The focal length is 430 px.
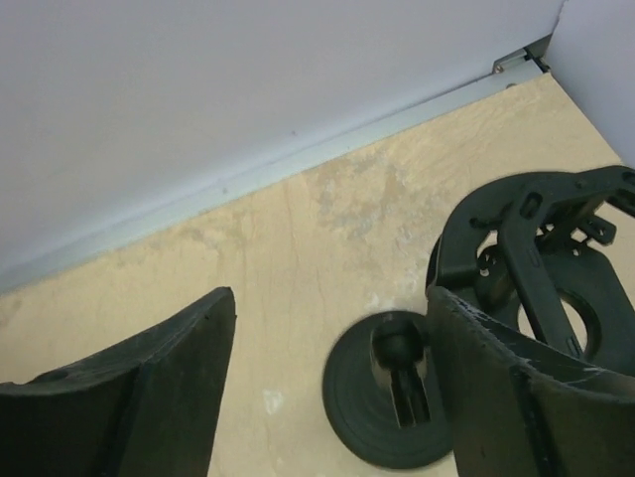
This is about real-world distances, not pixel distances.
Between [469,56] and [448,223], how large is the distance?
0.31 m

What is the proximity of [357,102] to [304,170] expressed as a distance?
0.08 m

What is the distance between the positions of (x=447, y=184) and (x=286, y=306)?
17.2 cm

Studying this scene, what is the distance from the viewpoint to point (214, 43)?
11.53 inches

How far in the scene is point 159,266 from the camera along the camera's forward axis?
1.267 ft

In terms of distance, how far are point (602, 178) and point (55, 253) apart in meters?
0.44

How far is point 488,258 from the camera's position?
0.14 metres

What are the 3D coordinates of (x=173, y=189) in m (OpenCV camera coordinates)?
(-0.135, -0.046, 0.409)

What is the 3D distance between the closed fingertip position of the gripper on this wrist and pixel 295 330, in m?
0.20

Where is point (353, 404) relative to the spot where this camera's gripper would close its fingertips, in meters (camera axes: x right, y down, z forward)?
(0.022, 0.087, 0.149)

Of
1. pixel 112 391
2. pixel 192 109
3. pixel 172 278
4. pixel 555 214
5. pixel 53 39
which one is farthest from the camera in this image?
pixel 172 278

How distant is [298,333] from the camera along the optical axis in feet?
1.11

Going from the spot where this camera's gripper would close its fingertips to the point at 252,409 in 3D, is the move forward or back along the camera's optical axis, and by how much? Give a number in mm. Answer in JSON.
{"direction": "forward", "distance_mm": 175}

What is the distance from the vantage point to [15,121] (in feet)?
0.95

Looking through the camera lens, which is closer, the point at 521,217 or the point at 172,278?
the point at 521,217

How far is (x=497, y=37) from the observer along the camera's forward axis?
390mm

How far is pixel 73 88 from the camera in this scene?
0.937 feet

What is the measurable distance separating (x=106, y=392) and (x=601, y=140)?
415 millimetres

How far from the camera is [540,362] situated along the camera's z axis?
0.08 metres

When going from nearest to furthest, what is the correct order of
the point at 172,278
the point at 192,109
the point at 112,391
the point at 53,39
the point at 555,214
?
1. the point at 112,391
2. the point at 555,214
3. the point at 53,39
4. the point at 192,109
5. the point at 172,278

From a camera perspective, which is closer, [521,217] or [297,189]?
[521,217]

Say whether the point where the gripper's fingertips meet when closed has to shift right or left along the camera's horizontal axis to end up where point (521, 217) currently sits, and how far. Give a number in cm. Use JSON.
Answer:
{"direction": "right", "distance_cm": 6.1}

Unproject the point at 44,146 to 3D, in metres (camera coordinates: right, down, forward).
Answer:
(-0.197, -0.066, 0.317)

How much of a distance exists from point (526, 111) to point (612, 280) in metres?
0.27

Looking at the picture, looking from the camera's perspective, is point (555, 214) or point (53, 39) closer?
point (555, 214)

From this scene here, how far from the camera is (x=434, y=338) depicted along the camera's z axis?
0.445 ft

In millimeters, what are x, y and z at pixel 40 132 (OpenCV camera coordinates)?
(-193, -74, 306)
